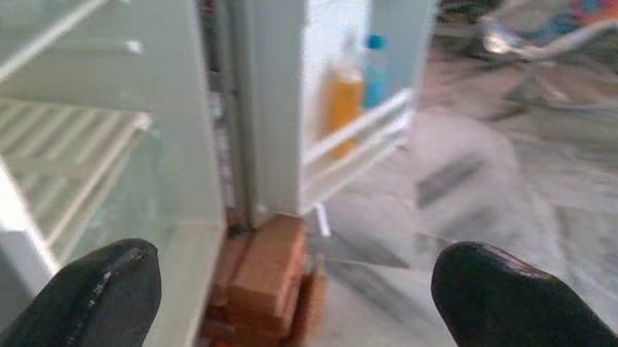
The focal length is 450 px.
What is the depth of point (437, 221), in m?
1.137
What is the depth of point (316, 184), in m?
0.784
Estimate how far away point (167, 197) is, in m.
0.728
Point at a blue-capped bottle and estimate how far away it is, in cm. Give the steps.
Pixel: (374, 71)
Opposite edges: (374, 34), (374, 106)
Apparent size = 106 − 34 = 72 px
True size ≈ 11.8 cm
Depth = focal length × true size / apparent size = 450 × 11.8 / 72 = 73.8 cm
